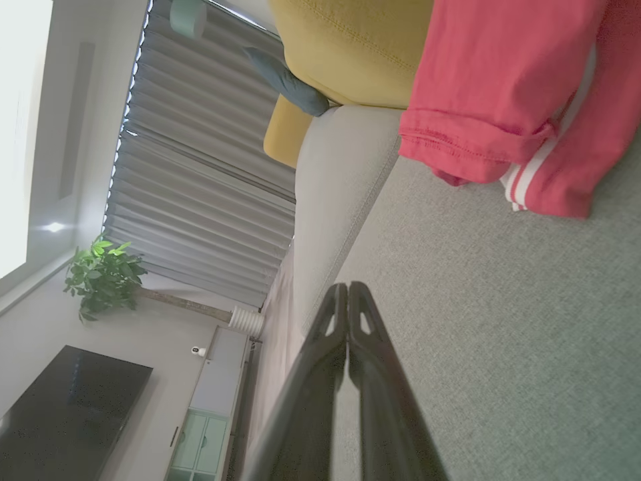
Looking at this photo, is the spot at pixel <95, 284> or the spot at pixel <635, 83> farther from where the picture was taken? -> The spot at pixel <95, 284>
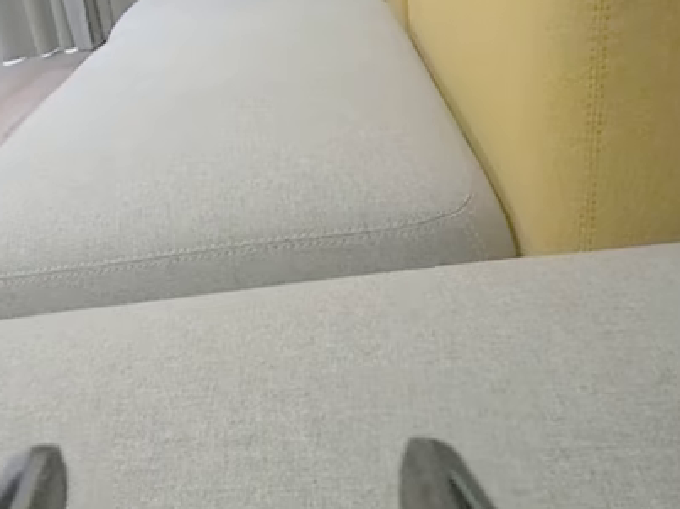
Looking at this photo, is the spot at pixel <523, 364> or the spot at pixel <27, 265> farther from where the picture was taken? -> The spot at pixel <27, 265>
